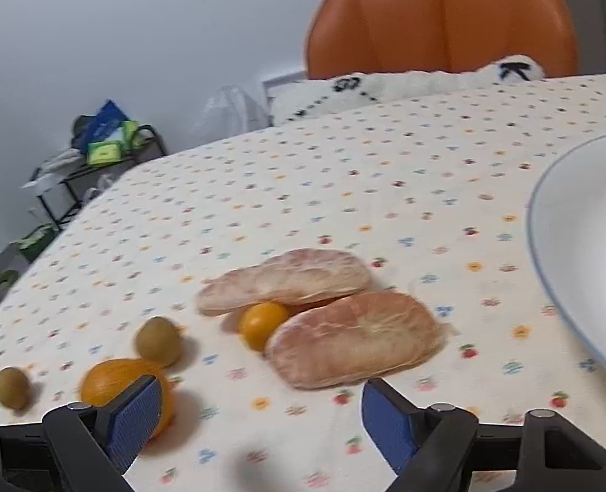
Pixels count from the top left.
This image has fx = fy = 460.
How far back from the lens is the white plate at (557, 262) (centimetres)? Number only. 16.9
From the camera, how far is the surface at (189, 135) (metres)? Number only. 1.878
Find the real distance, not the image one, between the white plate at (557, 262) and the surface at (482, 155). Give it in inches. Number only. 6.6
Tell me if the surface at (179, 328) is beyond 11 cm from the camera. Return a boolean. true
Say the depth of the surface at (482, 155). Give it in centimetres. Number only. 31.8
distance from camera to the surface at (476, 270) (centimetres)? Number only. 22.5
